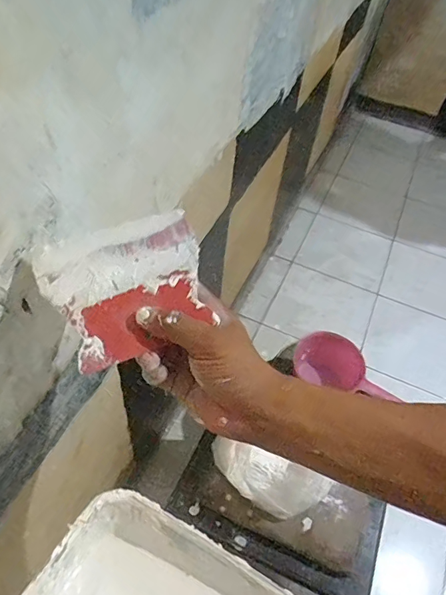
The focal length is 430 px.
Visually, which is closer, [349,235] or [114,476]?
[114,476]

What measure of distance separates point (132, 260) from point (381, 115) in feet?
6.012

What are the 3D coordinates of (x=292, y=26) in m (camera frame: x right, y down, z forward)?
(0.118, -0.460, 0.735)

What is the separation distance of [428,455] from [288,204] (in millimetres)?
1272

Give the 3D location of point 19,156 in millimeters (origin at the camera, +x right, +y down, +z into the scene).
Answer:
(-139, -96, 295)

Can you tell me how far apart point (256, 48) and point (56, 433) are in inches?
23.35

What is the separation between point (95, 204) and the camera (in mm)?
404

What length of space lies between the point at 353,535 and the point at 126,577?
0.389 metres

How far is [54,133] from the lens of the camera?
0.318 metres

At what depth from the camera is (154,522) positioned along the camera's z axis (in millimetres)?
293

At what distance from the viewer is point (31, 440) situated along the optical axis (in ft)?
1.505

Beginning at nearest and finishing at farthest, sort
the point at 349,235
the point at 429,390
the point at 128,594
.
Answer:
the point at 128,594 < the point at 429,390 < the point at 349,235

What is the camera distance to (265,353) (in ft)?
4.001

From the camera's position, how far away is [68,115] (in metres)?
0.324

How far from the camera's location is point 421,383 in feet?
3.909

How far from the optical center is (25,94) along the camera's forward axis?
28.1 centimetres

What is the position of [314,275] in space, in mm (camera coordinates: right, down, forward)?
(290, -71, 1369)

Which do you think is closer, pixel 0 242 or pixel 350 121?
pixel 0 242

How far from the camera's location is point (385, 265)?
5.040 feet

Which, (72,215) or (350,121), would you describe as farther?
(350,121)

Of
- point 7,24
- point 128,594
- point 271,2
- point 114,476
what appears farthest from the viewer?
point 114,476

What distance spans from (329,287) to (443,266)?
465mm

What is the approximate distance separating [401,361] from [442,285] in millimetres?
457
